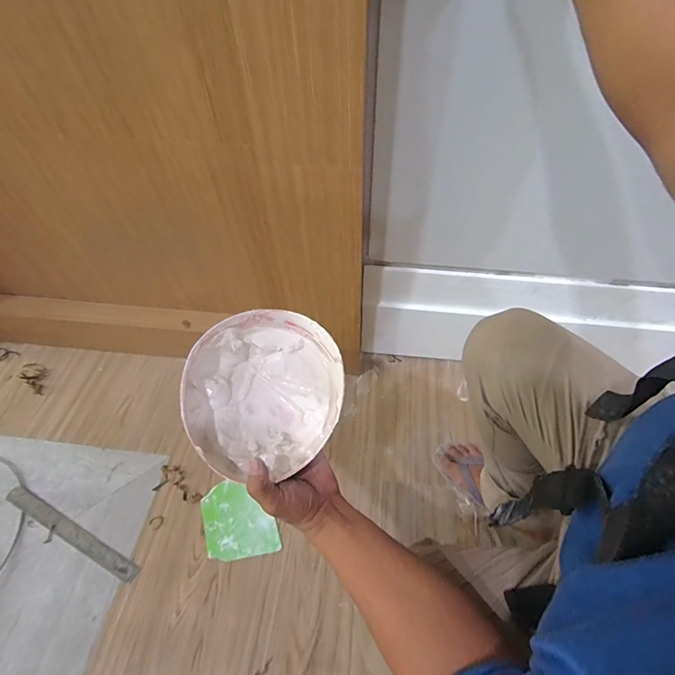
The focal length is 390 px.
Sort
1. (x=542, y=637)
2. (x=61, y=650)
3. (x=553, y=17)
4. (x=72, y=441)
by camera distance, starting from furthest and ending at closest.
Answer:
(x=72, y=441)
(x=61, y=650)
(x=553, y=17)
(x=542, y=637)

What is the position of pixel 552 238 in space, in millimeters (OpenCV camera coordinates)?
(381, -177, 673)

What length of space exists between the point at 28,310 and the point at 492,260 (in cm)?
103.5

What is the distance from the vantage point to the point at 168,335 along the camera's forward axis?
90.1 cm

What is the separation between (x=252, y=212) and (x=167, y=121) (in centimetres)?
17.7

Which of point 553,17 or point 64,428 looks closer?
point 553,17

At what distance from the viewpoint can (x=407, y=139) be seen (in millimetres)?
568

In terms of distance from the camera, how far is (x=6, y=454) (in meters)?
0.859

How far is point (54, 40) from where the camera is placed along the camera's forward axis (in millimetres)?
488

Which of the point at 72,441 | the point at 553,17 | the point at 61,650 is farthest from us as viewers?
the point at 72,441

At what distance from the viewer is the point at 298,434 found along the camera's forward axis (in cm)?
51.0

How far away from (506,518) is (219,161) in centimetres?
66.7

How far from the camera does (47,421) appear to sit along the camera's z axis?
0.903 m

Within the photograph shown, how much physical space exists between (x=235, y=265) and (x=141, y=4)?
0.414 metres

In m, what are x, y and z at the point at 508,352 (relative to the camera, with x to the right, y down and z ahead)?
(0.214, 0.018, 0.482)

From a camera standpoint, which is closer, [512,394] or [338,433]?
[512,394]

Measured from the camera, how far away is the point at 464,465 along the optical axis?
778 millimetres

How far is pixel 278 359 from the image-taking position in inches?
21.32

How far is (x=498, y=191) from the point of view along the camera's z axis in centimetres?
62.2

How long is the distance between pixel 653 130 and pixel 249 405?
0.505m

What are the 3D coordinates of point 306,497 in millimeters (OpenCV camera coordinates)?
(-35, 181, 452)

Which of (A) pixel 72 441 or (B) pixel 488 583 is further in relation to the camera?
(A) pixel 72 441

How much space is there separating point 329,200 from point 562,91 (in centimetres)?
33.2
